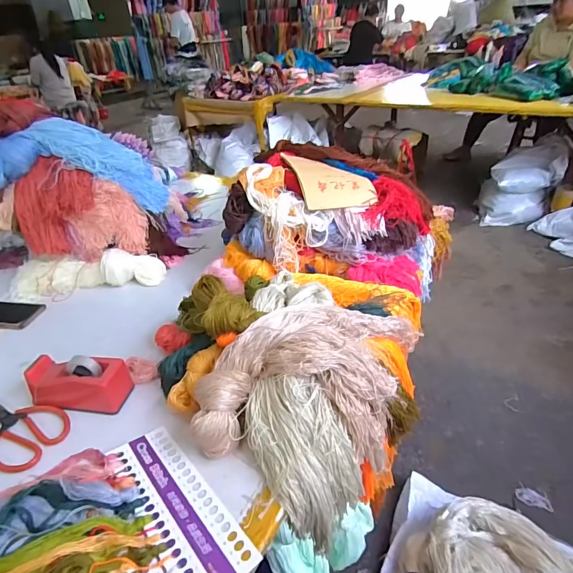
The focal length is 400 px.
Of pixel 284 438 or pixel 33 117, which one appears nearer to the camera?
pixel 284 438

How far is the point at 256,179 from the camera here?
2.515 ft

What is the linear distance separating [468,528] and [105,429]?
0.843 metres

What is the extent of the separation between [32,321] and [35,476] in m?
0.386

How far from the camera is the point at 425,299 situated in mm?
984

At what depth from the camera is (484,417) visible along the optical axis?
4.323 ft

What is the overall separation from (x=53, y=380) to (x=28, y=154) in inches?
21.51

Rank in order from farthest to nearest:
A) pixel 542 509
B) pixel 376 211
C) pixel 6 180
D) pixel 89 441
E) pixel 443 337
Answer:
pixel 443 337, pixel 542 509, pixel 6 180, pixel 376 211, pixel 89 441

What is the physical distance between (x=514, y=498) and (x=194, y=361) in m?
1.061

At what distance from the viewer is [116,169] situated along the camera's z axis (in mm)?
967

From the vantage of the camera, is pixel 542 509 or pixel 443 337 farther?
pixel 443 337

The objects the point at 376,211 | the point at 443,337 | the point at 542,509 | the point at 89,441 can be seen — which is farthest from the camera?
the point at 443,337

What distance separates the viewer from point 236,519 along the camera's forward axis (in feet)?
1.543

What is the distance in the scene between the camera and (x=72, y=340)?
76.5 centimetres

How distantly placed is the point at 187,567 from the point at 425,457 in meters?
0.992

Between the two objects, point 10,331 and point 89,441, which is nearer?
point 89,441

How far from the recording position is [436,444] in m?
1.265

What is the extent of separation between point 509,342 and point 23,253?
1720mm

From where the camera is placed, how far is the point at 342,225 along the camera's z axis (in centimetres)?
77.9

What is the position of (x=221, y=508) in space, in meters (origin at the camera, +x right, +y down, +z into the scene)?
(-0.079, 0.270, 0.482)

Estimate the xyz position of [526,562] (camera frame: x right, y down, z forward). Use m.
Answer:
(0.519, 0.597, 0.857)

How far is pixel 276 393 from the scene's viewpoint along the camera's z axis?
0.521 m

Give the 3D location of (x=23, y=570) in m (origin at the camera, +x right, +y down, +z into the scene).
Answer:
(-0.272, 0.293, 0.409)
